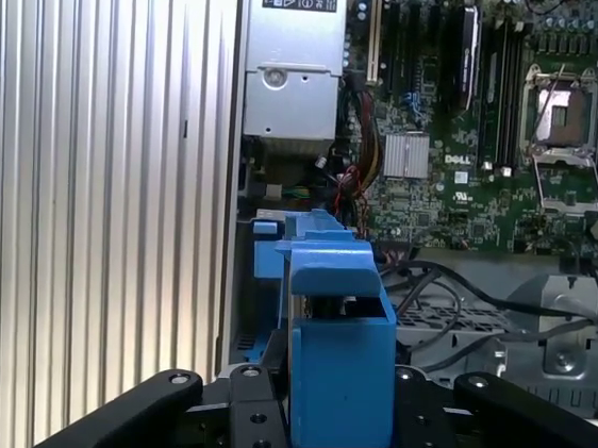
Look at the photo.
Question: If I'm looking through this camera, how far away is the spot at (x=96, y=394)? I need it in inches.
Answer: 17.9

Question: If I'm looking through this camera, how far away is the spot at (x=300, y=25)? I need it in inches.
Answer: 11.1

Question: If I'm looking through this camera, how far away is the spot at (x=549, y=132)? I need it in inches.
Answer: 17.2

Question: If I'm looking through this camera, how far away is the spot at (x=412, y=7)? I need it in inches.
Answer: 16.6

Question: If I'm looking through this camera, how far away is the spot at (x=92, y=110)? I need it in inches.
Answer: 17.4

